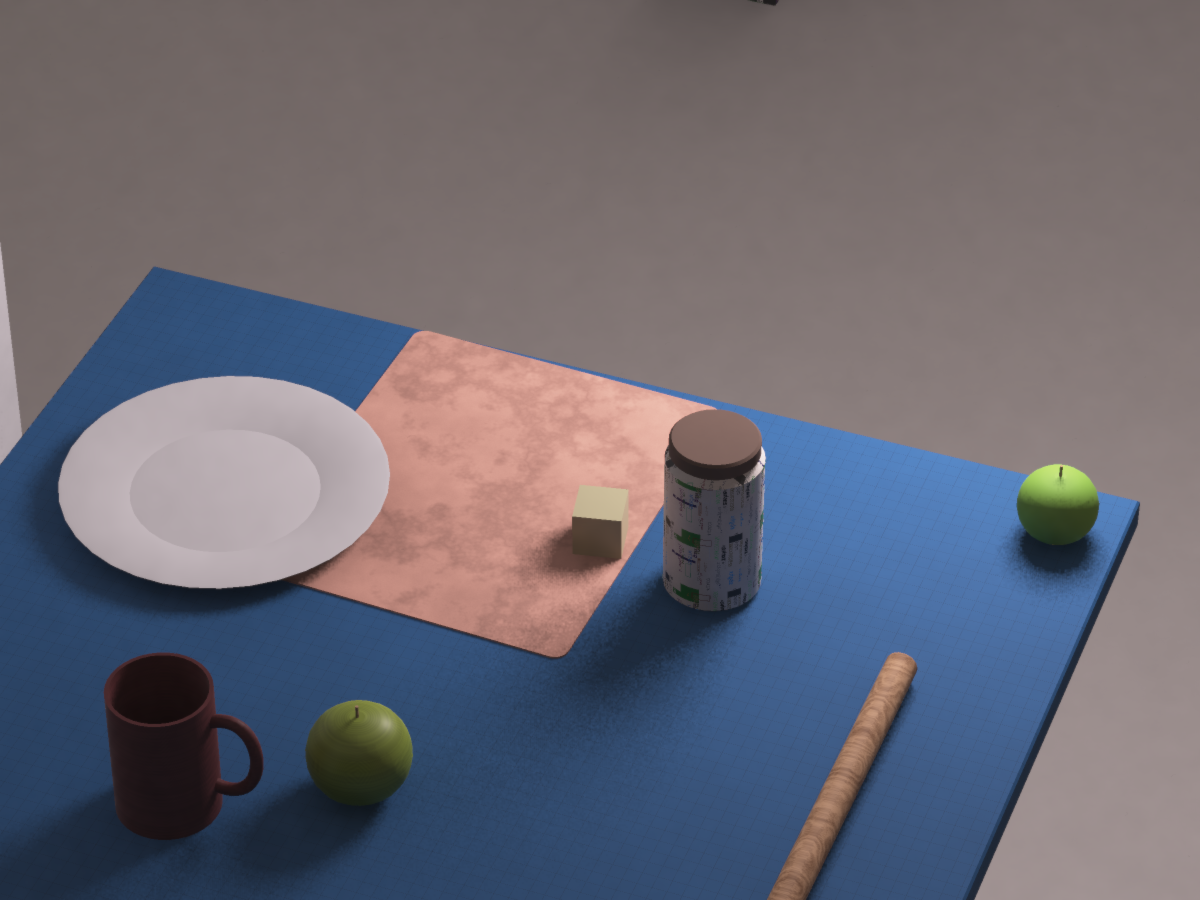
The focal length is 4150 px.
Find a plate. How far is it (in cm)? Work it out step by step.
Position in the image: (224, 482)
Edge pixels: (59, 482), (388, 482)
Span in the image = 388 - 59 = 329 px
Physical span ~ 26.0 cm
Distance from the camera = focal length * physical span / span in the image = 4150 * 26.0 / 329 = 328.0 cm
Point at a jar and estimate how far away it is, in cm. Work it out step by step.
Position in the image: (713, 510)
Edge pixels: (712, 610), (715, 409)
Span in the image = sqrt((715 - 712)**2 + (610 - 409)**2) = 201 px
Physical span ~ 15.8 cm
Distance from the camera = focal length * physical span / span in the image = 4150 * 15.8 / 201 = 326.2 cm
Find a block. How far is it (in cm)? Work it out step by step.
Position in the image: (600, 521)
Edge pixels: (596, 555), (603, 487)
Span in the image = sqrt((603 - 596)**2 + (555 - 487)**2) = 68 px
Physical span ~ 5.3 cm
Distance from the camera = focal length * physical span / span in the image = 4150 * 5.3 / 68 = 323.5 cm
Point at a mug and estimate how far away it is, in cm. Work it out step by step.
Position in the image: (170, 746)
Edge pixels: (176, 654), (194, 833)
Span in the image = sqrt((194 - 176)**2 + (833 - 654)**2) = 180 px
Physical span ~ 13.1 cm
Distance from the camera = focal length * physical span / span in the image = 4150 * 13.1 / 180 = 302.0 cm
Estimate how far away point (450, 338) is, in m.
3.446
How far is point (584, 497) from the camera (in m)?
3.228
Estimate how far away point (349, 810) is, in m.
3.018
